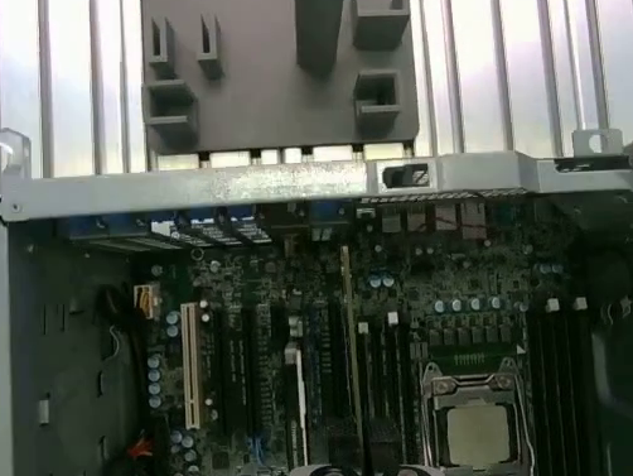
The estimated depth of the surface at (621,426) from the camera is 32.8 centimetres.
The range from the camera to the surface at (537,54) is 39.8 centimetres.
The z-distance from the camera to the surface at (477,288) is 36.1 centimetres.
Measured from the camera, the surface at (64,10) is 39.8 centimetres away.
From the viewpoint of this photo, the surface at (207,225) is 26.1 centimetres away.
The distance between the camera and the surface at (346,100) comes out to 38.8 centimetres.
